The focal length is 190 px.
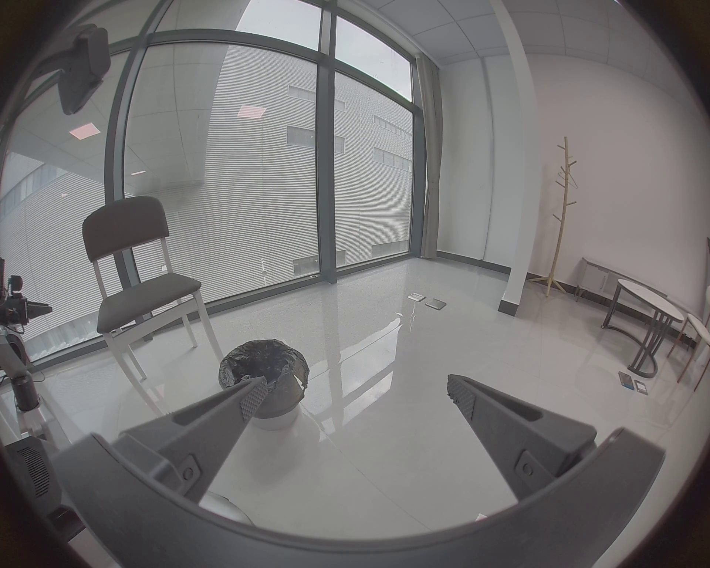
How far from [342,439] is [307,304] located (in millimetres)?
951

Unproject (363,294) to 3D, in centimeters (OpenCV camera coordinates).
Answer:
(7.1, 8.1, 149.9)

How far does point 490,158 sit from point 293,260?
257.3cm

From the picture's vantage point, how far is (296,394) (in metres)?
0.452

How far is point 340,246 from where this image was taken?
1843 mm

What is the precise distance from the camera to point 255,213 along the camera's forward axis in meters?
1.260

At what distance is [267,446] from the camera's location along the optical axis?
1.480ft

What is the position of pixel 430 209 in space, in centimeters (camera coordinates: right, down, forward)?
(99.8, -98.9, 233.1)

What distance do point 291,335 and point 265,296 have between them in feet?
1.825

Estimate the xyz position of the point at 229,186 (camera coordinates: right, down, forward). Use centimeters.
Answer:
(-85.6, -67.3, 108.0)

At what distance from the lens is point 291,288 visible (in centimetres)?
154.4

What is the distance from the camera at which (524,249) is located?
1.000 m

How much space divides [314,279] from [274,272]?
1.175 feet

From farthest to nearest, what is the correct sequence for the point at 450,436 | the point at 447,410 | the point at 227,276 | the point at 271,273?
the point at 271,273, the point at 227,276, the point at 447,410, the point at 450,436

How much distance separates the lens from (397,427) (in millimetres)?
535

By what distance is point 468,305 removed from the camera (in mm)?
1312

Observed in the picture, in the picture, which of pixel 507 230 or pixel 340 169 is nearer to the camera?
pixel 340 169

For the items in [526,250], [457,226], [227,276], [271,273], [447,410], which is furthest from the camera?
[457,226]

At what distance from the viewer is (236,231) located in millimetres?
1204

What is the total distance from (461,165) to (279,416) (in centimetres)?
298.1

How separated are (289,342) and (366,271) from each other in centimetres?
124.3

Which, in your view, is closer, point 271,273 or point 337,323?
point 337,323
